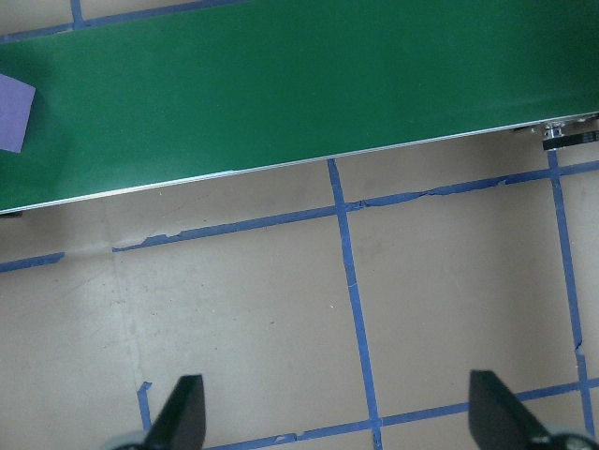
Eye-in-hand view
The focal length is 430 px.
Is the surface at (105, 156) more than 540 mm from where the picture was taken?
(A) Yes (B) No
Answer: (B)
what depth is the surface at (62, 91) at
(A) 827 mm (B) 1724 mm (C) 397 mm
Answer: (C)
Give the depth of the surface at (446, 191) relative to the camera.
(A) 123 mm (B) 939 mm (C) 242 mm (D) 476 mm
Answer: (D)
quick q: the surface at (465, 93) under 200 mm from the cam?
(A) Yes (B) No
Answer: (B)
